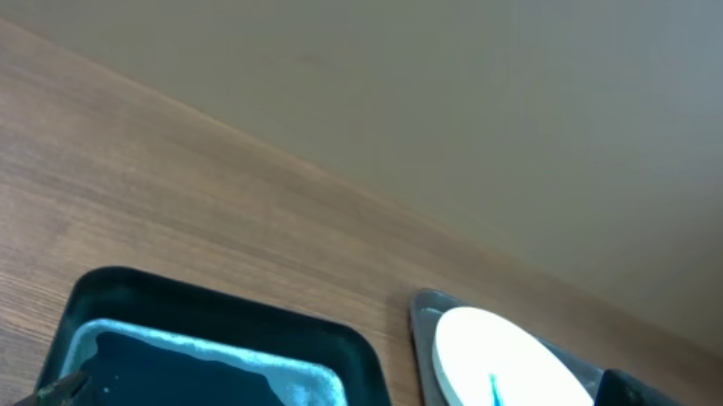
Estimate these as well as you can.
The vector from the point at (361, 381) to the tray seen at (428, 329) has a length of 6 in.
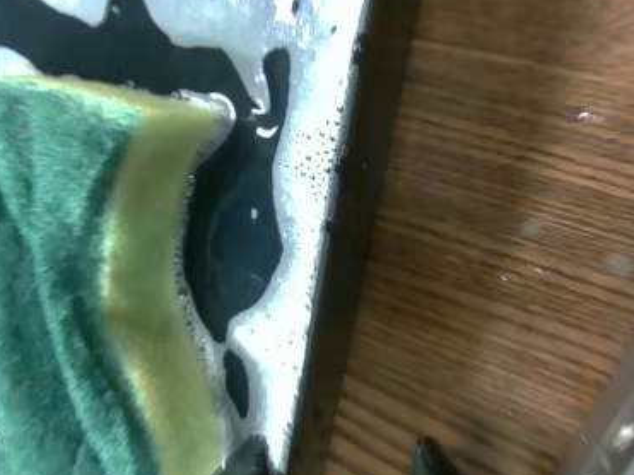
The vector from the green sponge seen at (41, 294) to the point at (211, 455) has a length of 2 in.
